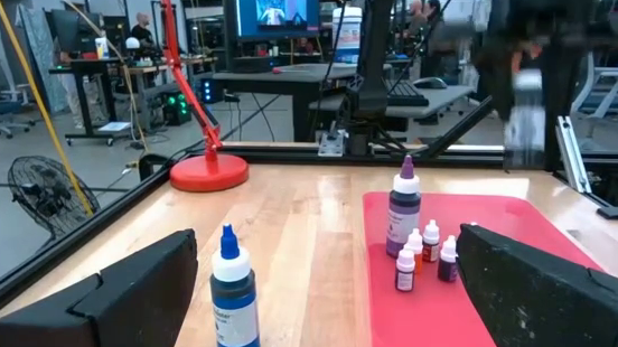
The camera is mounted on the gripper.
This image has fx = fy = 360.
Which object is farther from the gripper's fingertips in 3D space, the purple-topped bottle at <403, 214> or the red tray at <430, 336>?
the purple-topped bottle
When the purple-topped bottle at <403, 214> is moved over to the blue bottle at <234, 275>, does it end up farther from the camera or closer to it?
closer
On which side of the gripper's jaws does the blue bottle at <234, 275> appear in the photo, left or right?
left
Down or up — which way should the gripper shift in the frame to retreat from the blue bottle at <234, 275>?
up
